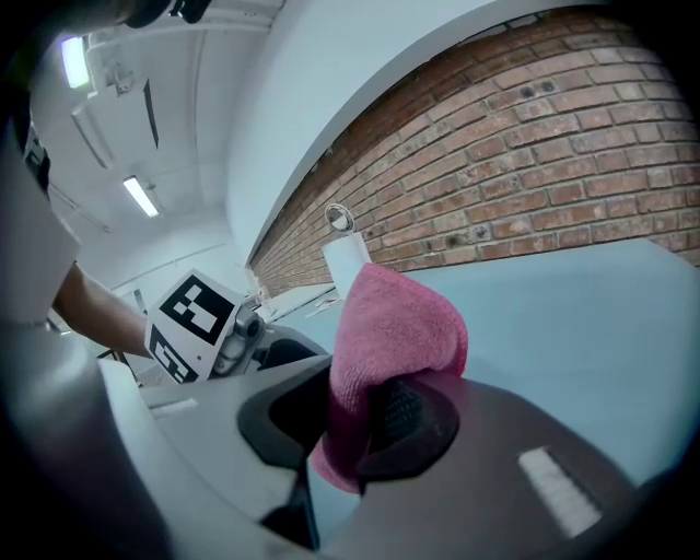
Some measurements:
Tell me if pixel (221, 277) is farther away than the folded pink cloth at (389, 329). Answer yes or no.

yes

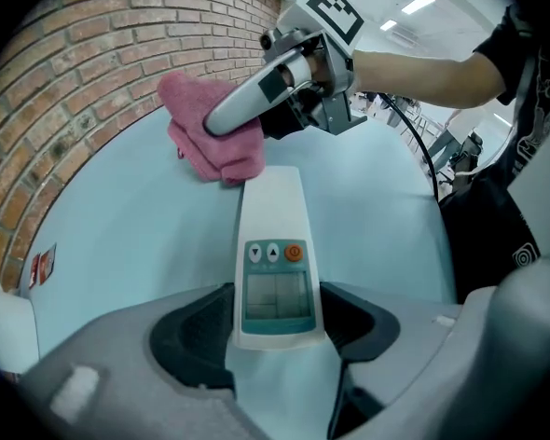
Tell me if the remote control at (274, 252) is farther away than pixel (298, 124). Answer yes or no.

no

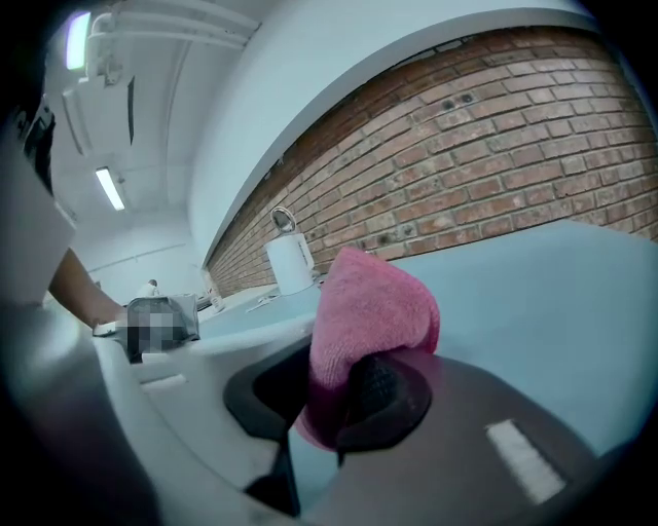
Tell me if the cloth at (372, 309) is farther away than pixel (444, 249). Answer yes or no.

no

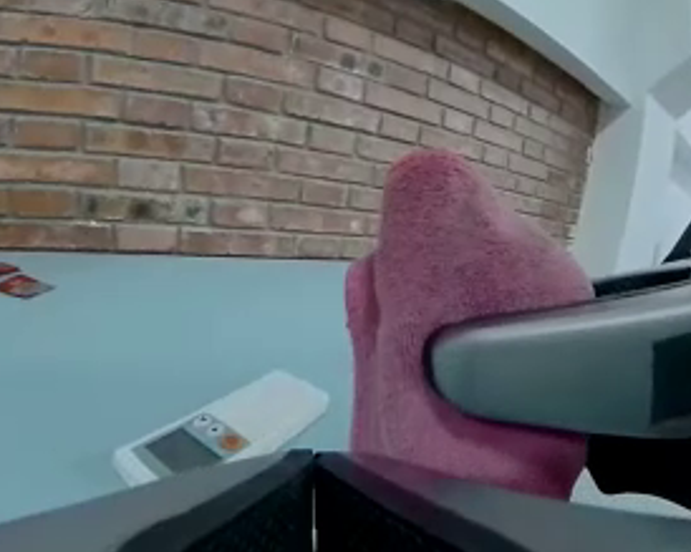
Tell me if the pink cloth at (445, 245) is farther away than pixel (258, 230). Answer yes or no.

no

